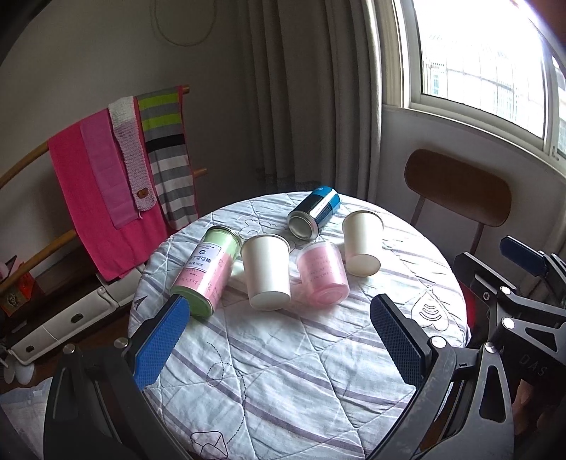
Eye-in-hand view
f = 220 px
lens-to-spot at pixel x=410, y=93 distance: 66.1 centimetres
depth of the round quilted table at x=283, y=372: 20.5 centimetres
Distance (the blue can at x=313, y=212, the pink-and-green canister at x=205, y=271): 20.1 centimetres
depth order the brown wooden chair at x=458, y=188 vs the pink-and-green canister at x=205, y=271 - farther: the brown wooden chair
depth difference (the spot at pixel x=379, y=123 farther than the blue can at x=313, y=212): 32.1 centimetres
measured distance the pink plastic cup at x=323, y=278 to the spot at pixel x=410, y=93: 92.7 centimetres
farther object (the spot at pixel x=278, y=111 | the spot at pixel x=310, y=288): the spot at pixel x=278, y=111
